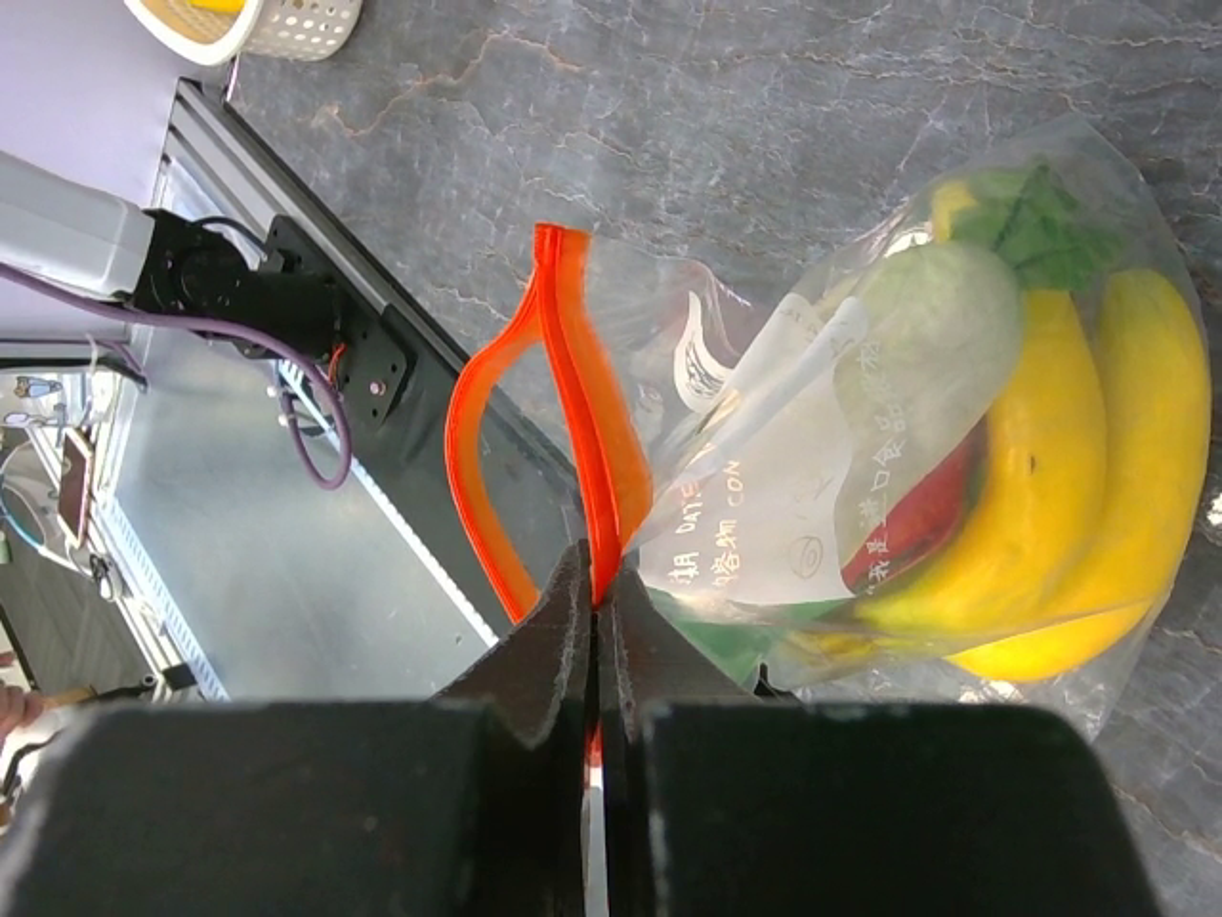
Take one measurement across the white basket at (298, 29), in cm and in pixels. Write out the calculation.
Actual size ≈ 13.4 cm
Edges: (153, 33), (350, 33)
Size in the image = 350 - 153 = 197 px
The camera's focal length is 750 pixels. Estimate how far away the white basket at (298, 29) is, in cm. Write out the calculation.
Depth = focal length × actual size / size in the image = 750 × 13.4 / 197 = 51.0 cm
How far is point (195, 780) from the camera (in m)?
0.03
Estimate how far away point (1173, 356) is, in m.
0.22
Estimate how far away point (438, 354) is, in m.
0.51
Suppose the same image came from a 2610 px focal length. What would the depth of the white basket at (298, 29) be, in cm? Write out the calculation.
Depth = focal length × actual size / size in the image = 2610 × 13.4 / 197 = 177.5 cm
